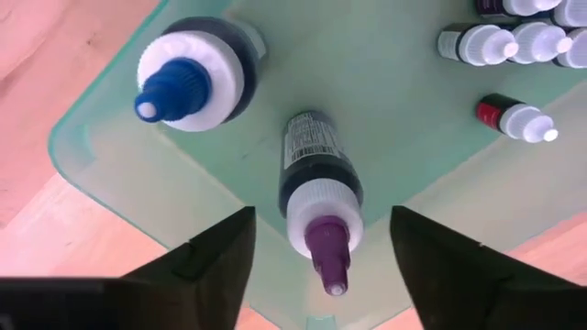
**Question:** Which would be the incorrect pick if the instruction was 'take the one on the left in this view', the purple-tipped bottle near (318,206) or the blue-tipped bottle near (188,73)?
A. the purple-tipped bottle
B. the blue-tipped bottle
**Answer:** A

**Question:** Once the picture is rotated 180 degrees, which would have the larger top-origin y pixel value, the blue-tipped bottle near (188,73) or the purple-tipped bottle near (318,206)?
A. the purple-tipped bottle
B. the blue-tipped bottle
**Answer:** B

**Question:** If the hand sits mid-frame, which side of it, right or left, has more room to spare because of the blue-tipped bottle near (188,73)?
A. right
B. left
**Answer:** A

**Question:** If the photo is revealed on screen with a downward wipe, which of the purple-tipped bottle near (318,206) or the blue-tipped bottle near (188,73) shows up first?
A. the purple-tipped bottle
B. the blue-tipped bottle
**Answer:** B

